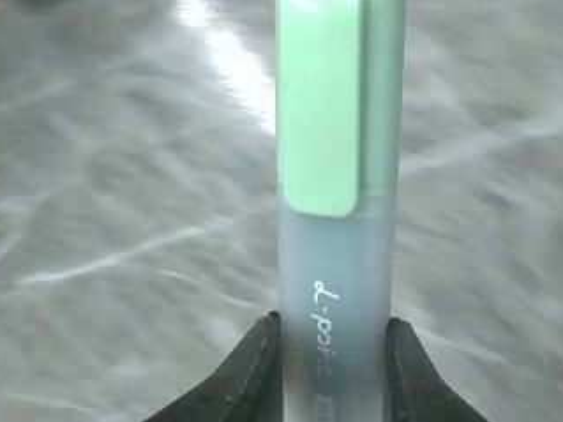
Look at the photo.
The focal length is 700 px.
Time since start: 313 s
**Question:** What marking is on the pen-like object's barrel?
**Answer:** small white lettering

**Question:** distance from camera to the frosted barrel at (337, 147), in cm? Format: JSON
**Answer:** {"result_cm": 11.8}

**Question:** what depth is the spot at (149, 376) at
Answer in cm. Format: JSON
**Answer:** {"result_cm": 32.7}

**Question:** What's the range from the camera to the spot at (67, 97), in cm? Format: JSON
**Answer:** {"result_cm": 31.4}

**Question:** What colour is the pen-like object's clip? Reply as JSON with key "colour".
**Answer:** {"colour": "light green"}

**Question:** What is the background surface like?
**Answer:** grey, marble-like, with pale streaks

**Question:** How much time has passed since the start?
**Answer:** 313 s

